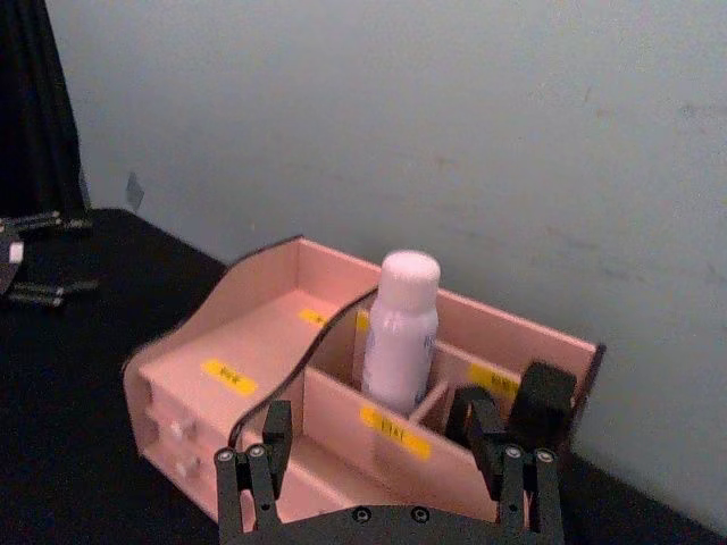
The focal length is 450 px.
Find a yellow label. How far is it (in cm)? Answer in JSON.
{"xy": [369, 414], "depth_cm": 28.1}
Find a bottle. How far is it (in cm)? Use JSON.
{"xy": [402, 318], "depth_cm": 26.7}
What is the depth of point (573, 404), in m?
0.249
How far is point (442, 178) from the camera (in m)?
0.410
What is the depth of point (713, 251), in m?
0.296
